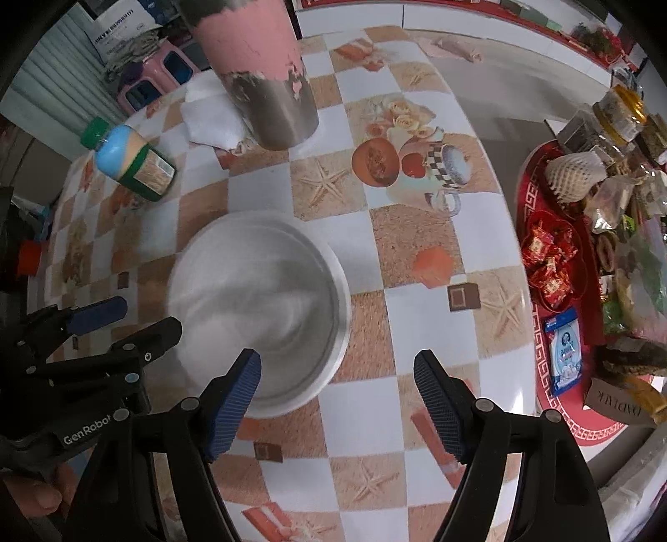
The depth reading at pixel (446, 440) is 7.3 centimeters.
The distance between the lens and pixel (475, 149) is 18.9 centimeters.
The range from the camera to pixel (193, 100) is 20.1 centimeters.
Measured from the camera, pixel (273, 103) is 16.0 centimeters away.
